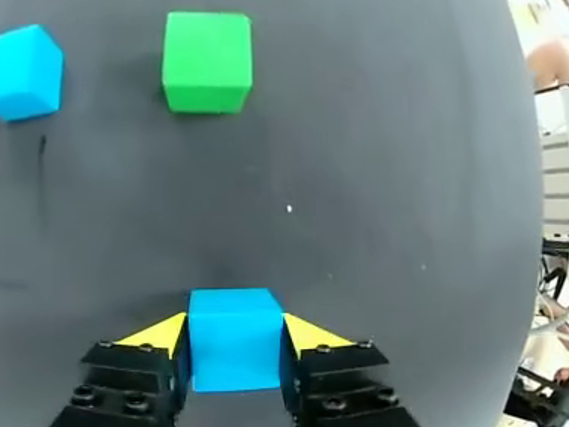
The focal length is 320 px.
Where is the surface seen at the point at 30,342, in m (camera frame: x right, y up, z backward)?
(-0.118, -0.065, -0.105)

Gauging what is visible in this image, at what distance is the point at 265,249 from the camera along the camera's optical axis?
0.133 m

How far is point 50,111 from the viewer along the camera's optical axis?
0.338 feet

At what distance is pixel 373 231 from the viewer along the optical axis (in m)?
0.147

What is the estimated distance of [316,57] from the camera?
0.136 meters

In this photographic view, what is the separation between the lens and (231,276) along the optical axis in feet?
0.425

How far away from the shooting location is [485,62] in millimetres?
172

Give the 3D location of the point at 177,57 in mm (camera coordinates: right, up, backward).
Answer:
(-34, 52, -91)

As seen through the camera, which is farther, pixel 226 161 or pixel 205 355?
pixel 226 161

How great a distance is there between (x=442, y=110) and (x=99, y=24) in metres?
0.185

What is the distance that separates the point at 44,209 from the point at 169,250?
0.060 meters

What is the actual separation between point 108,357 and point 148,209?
6.7 centimetres

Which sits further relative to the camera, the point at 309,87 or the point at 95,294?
the point at 309,87

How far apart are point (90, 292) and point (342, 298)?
0.114 m

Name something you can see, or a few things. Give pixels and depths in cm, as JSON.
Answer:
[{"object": "blue cube", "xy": [235, 346], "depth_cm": 9.6}, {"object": "green cube", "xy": [207, 59], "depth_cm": 9.4}]

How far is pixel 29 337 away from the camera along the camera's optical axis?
0.105 meters

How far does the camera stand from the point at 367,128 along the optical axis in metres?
0.144

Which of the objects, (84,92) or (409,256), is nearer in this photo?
(84,92)
